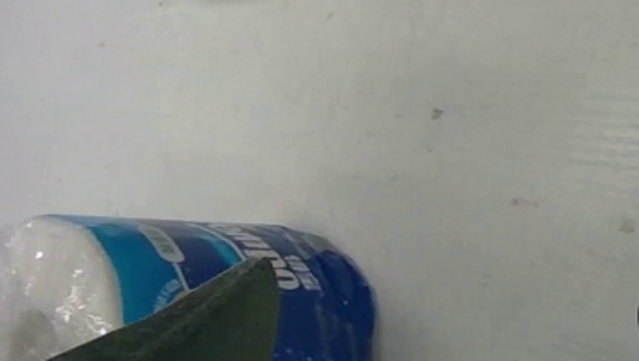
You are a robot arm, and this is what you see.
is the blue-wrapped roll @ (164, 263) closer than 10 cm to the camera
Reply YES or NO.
NO
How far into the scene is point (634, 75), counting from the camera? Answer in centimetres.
22.4 cm
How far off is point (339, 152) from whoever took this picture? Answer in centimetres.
33.0 cm
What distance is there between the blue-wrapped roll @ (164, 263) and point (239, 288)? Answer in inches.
5.1 in
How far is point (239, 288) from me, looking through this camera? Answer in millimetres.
130 mm
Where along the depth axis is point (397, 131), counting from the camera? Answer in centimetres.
30.4 cm
